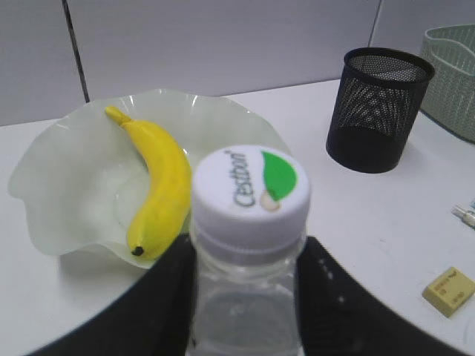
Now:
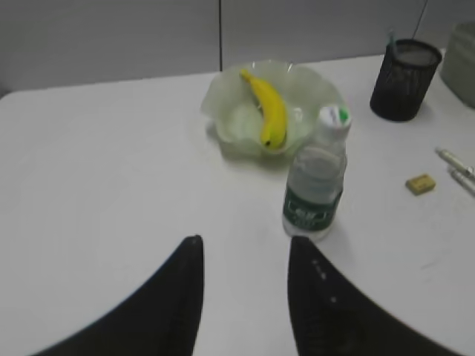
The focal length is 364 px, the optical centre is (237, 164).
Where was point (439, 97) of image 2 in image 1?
[423, 133]
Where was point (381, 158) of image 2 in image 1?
[364, 243]
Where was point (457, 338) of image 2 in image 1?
out of view
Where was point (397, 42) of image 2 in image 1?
[359, 51]
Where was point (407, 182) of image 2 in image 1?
[427, 291]
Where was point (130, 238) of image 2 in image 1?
out of view
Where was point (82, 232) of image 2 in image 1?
out of view
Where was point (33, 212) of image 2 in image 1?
out of view
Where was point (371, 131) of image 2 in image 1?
[337, 193]
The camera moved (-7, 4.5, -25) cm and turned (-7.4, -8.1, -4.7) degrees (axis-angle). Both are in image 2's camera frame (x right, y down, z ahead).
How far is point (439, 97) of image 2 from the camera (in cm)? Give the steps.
Same point in image 1: (423, 133)
Lens distortion: small
Without the rotation = (423, 133) rotated by (7.4, 8.1, 4.7) degrees = (502, 99)
Parallax in x = 502 - 439 = 63 px
Pixels from centre = 502 - 237 = 265 px
Depth = (focal length * move right - pixels from centre * move ahead) / parallax = (364 * (-7) - 265 * (-25)) / 63 = (-2548 - (-6625)) / 63 = 4077 / 63 = 64.7 cm
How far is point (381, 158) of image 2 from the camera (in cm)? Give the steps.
Same point in image 1: (364, 243)
Lens distortion: small
Without the rotation = (364, 243) rotated by (7.4, 8.1, 4.7) degrees = (416, 211)
Parallax in y = 211 - 158 = 53 px
Pixels from centre = 211 - 164 = 47 px
Depth = (focal length * move down - pixels from centre * move ahead) / parallax = (364 * 4.5 - 47 * (-25)) / 53 = (1638 - (-1175)) / 53 = 2813 / 53 = 53.1 cm
